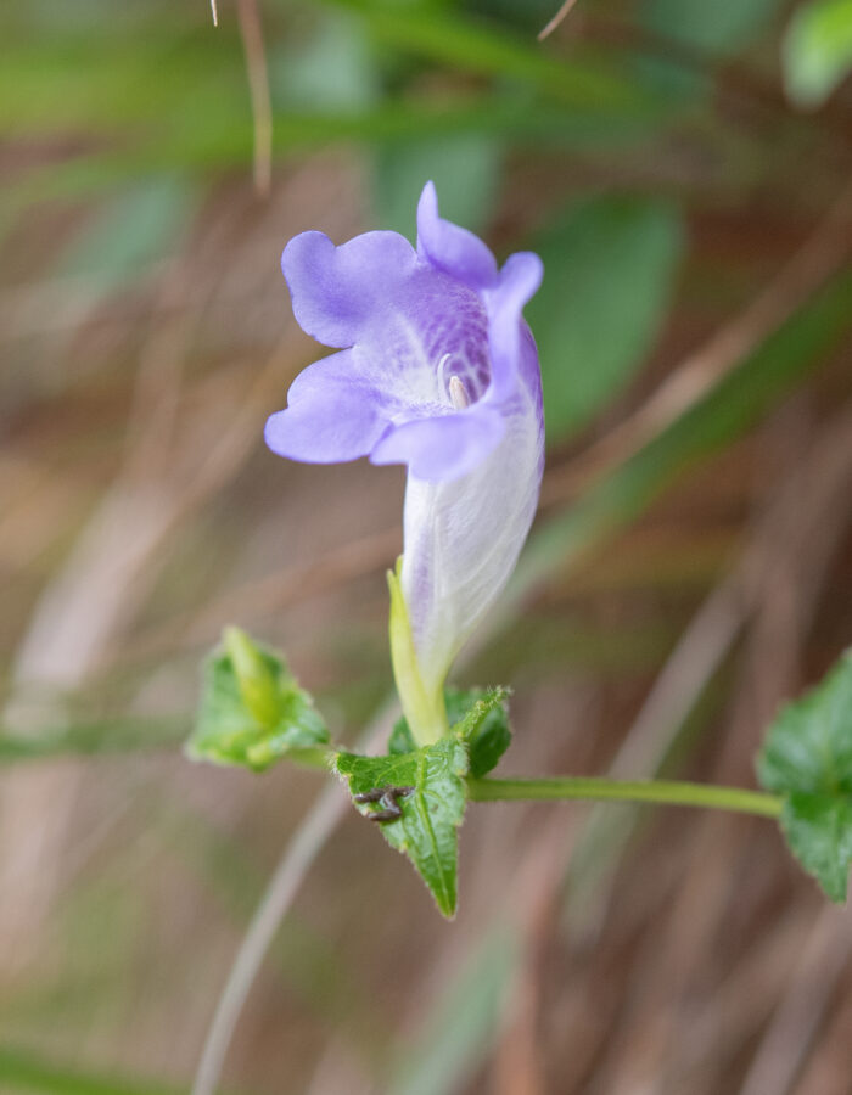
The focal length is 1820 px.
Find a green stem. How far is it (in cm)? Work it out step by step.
Pixel: (626, 793)
Endpoints: (467, 786), (782, 801)
Apparent span = √((782 - 467)² + (801 - 786)²) = 315 px
True span ≈ 2.0 cm
Distance from the camera = focal length × true span / apparent span = 1820 × 2.0 / 315 = 11.6 cm
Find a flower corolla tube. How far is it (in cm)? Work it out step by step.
Pixel: (426, 416)
Endpoints: (426, 187), (446, 728)
Apparent span = √((446 - 426)² + (728 - 187)²) = 541 px
True span ≈ 3.4 cm
Distance from the camera = focal length × true span / apparent span = 1820 × 3.4 / 541 = 11.4 cm
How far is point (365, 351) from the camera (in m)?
0.117
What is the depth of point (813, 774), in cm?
13.1
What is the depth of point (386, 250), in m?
0.112
